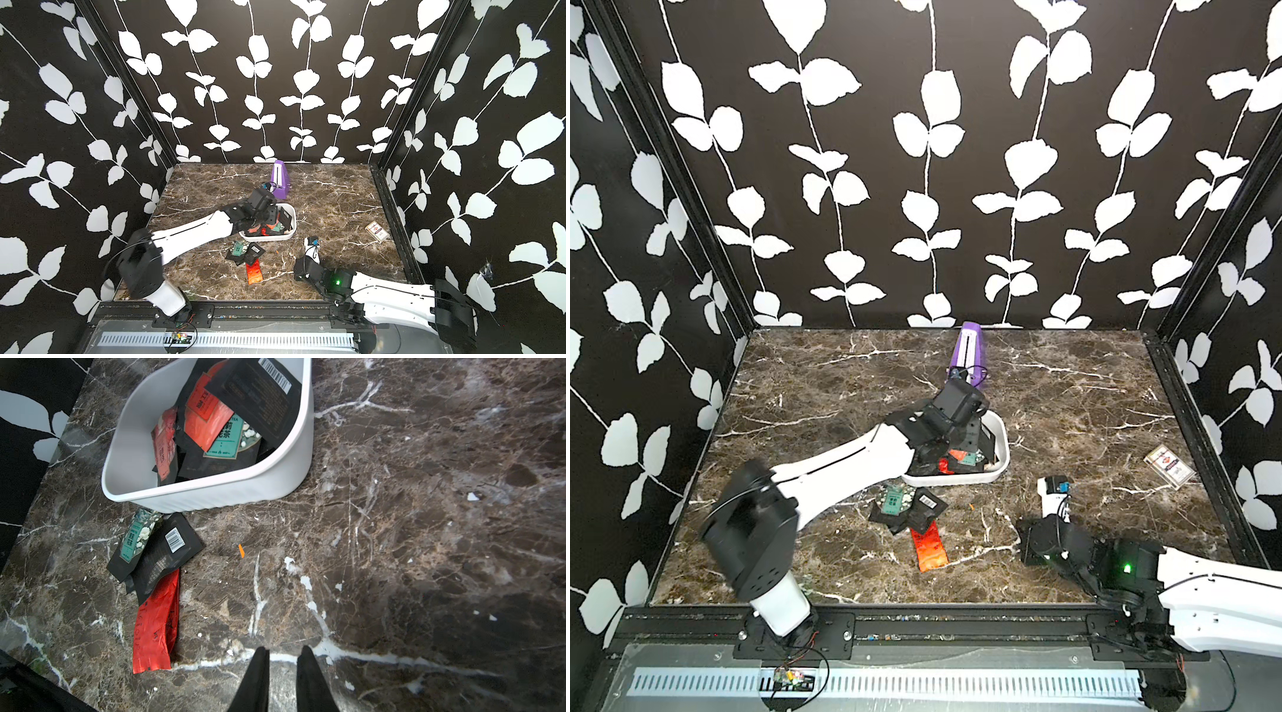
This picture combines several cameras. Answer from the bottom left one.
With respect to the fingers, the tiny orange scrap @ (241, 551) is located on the left.
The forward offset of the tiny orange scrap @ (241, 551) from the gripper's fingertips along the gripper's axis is 4.7 inches.
